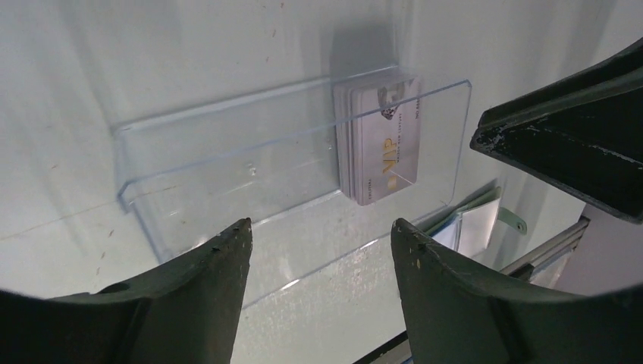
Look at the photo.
Q: How far into the scene is pixel <476, 213>, counting from the camera, in millimeters?
A: approx. 396mm
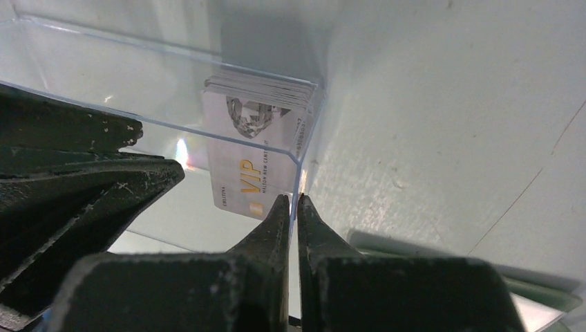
Q: How far into the scene is pixel <186, 99>, counting from the camera, in millimeters?
A: approx. 184mm
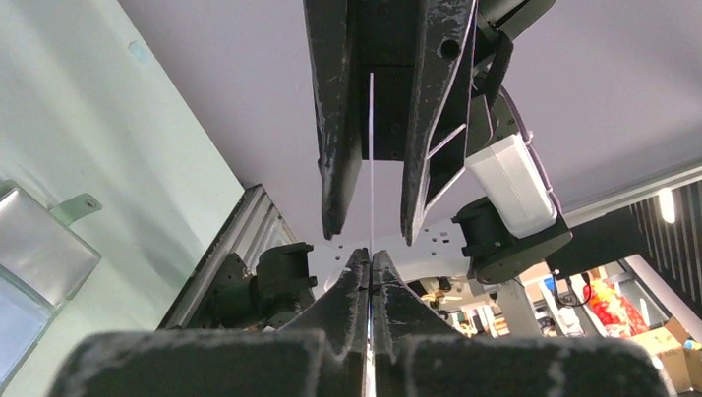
Q: How far into the scene is pixel <560, 148>, counting from the camera, in millimeters?
A: approx. 757mm
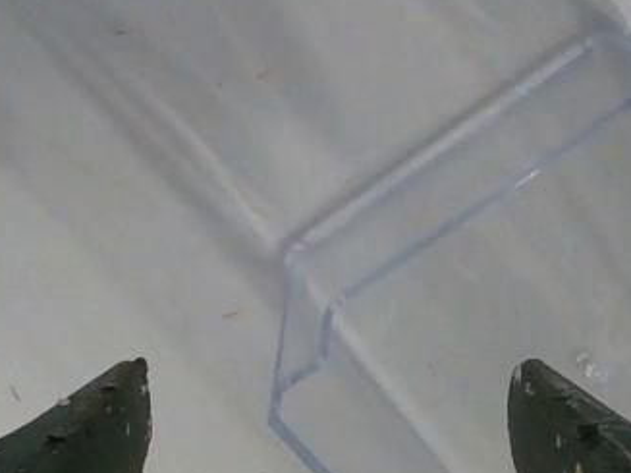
Q: How far into the scene is pixel <43, 323>, counting from the camera, in millimeters?
A: approx. 194mm
